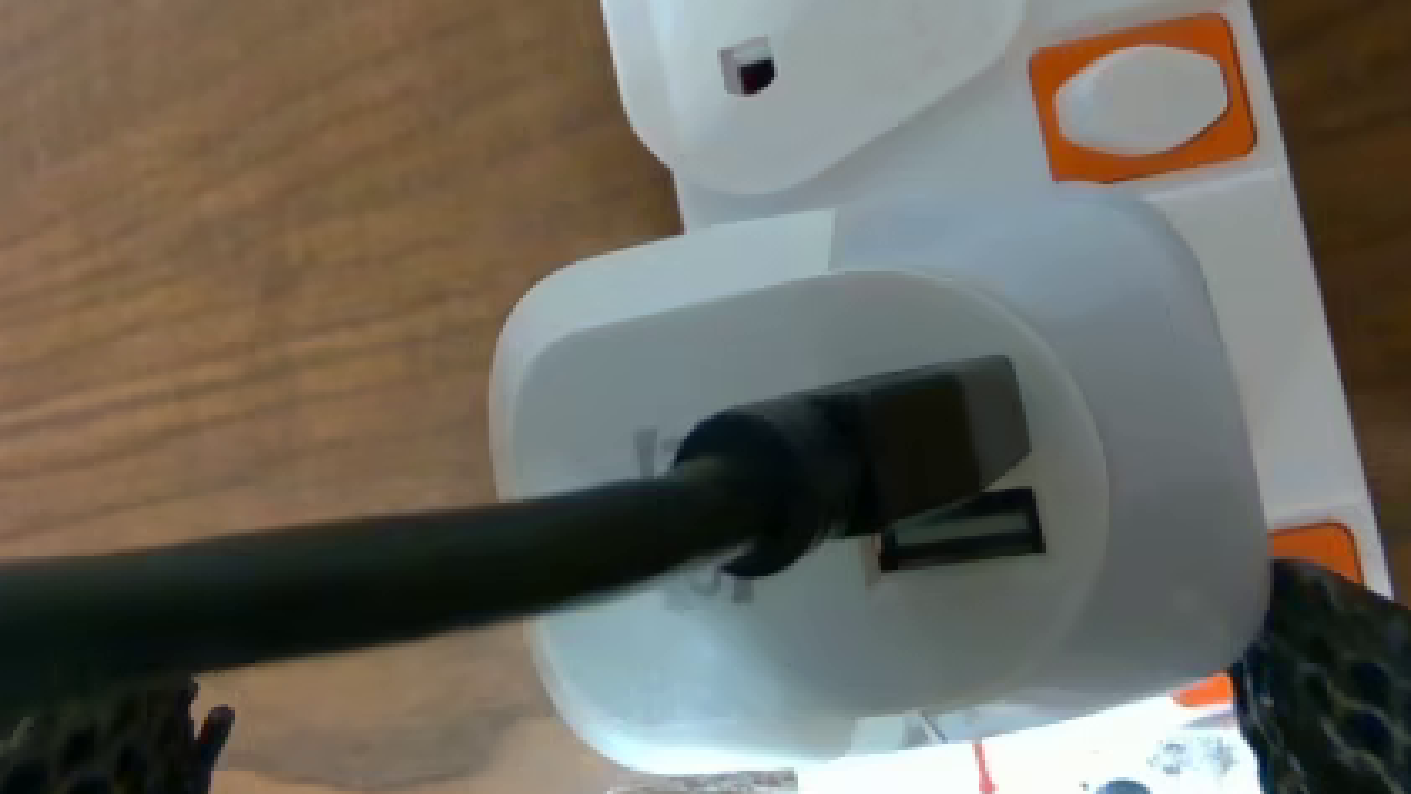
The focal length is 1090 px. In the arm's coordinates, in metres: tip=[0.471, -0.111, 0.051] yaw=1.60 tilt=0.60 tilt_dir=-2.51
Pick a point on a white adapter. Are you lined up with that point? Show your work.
White adapter: at (859, 654)
Going straight down, the gripper lands at: (670, 694)
Gap right in the picture ~ 0.017 m
Gap up in the picture ~ 0.006 m
Picture right, in the arm's axes = (cos(yaw), sin(yaw)) = (cos(1.60), sin(1.60)) = (-0.029, 1.000)
Picture up, in the arm's axes = (-sin(yaw), cos(yaw)) = (-1.000, -0.029)
Move = gap right * picture right + gap up * picture up = 0.017 * (-0.029, 1.000) + 0.006 * (-1.000, -0.029) = (-0.006, 0.017) m
New position = tip + move = (0.471, -0.111) + (-0.006, 0.017) = (0.465, -0.094) m
Length of the move = sqrt((-0.006)**2 + 0.017**2) = 0.018 m
Lined up (within 0.02 m)? 0.018 < 0.02, so yes
